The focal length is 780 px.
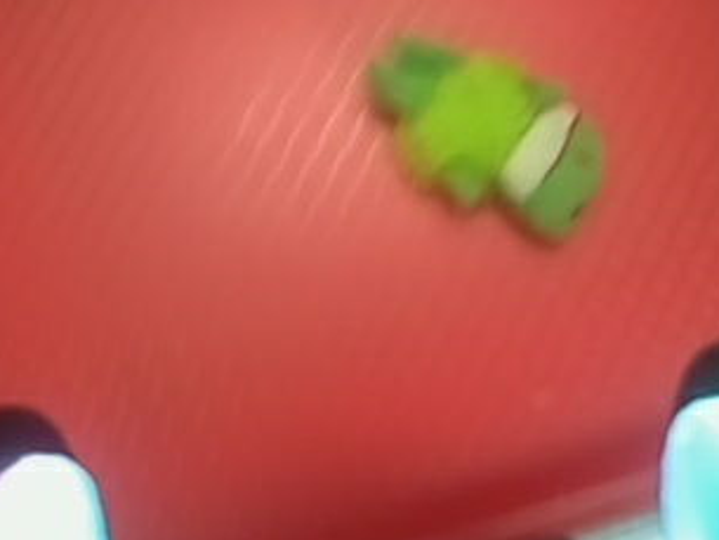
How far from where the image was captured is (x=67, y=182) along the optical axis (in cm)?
25.6

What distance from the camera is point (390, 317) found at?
0.832 feet

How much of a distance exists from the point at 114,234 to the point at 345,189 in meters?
0.08

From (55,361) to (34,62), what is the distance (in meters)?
0.10

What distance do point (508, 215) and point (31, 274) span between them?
0.16m

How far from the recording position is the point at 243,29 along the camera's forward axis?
254mm

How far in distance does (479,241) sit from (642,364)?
6.6 centimetres

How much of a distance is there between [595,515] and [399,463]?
0.06m

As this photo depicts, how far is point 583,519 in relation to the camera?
0.24m

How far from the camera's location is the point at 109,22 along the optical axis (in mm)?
255

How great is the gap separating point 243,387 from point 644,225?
140 mm

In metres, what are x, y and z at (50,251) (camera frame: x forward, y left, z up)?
(0.256, 0.101, 0.006)

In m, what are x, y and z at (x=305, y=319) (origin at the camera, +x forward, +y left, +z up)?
(0.254, 0.018, -0.016)

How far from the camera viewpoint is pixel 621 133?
251 millimetres

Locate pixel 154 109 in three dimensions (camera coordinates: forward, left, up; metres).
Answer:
(0.255, 0.068, 0.052)

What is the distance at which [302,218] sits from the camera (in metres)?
0.25

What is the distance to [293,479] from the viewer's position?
254mm

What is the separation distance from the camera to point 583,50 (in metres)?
0.25
